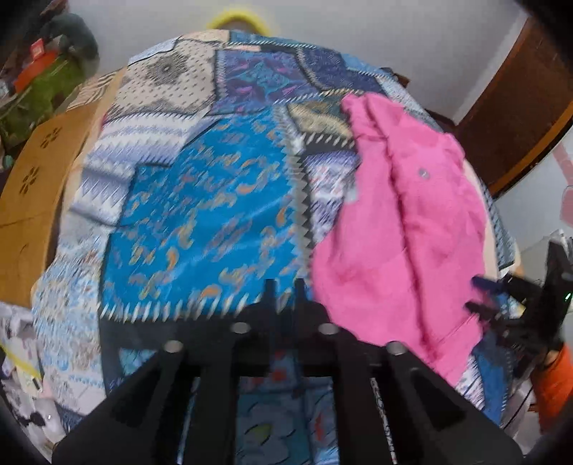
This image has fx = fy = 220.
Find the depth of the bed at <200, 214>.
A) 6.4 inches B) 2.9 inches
A
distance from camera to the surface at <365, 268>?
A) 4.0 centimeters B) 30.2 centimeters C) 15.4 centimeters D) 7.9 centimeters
C
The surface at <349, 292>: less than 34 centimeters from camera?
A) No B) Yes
B
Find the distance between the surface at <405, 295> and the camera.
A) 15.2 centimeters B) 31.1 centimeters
A
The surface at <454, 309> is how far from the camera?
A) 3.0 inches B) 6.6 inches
B
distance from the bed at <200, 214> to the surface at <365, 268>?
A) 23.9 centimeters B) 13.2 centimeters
B
